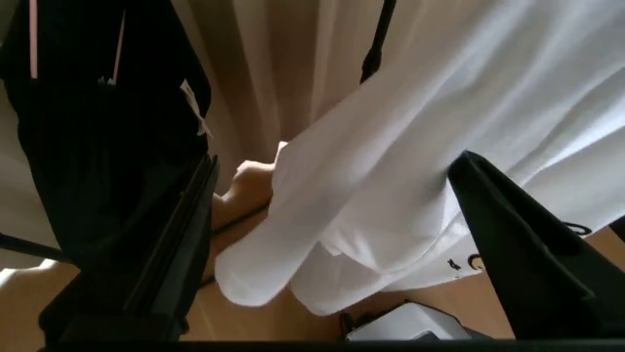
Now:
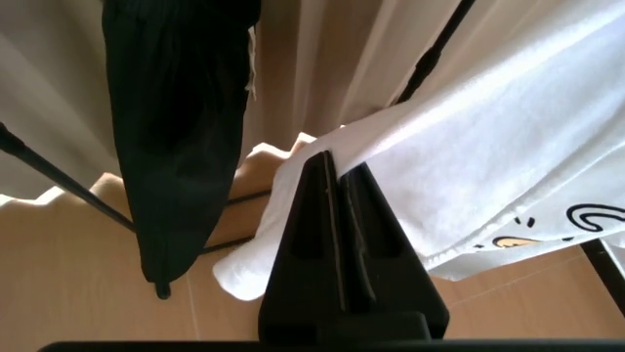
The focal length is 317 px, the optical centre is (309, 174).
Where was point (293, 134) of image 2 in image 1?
[269, 146]
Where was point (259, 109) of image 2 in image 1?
[231, 130]
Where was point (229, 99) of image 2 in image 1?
[181, 150]
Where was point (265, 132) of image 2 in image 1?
[243, 150]
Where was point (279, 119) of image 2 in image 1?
[254, 136]
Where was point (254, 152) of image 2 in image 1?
[239, 171]
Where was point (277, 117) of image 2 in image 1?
[252, 134]
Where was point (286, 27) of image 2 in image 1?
[233, 53]
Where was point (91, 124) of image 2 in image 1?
hidden
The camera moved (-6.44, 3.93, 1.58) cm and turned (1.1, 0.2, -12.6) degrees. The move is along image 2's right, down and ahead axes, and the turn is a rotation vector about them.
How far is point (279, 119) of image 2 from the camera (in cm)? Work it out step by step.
Match in image 1: (254, 136)
Lens distortion: small
Without the rotation = (254, 136) rotated by (-1.1, -0.2, 12.6) degrees = (262, 131)
Parallax in x = 262 - 279 = -17 px
Pixels from centre = 262 - 309 = -47 px
Depth = (focal length * move right - pixels from centre * move ahead) / parallax = (317 * (-6.44) - (-47) * 1.58) / (-17) = (-2041.48 - (-74.26)) / (-17) = -1967.22 / (-17) = 115.7 cm
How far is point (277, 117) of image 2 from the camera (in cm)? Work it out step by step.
Match in image 1: (252, 134)
Lens distortion: small
Without the rotation = (252, 134) rotated by (-1.1, -0.2, 12.6) degrees = (260, 129)
Parallax in x = 260 - 277 = -17 px
Pixels from centre = 260 - 309 = -49 px
Depth = (focal length * move right - pixels from centre * move ahead) / parallax = (317 * (-6.44) - (-49) * 1.58) / (-17) = (-2041.48 - (-77.42)) / (-17) = -1964.06 / (-17) = 115.5 cm
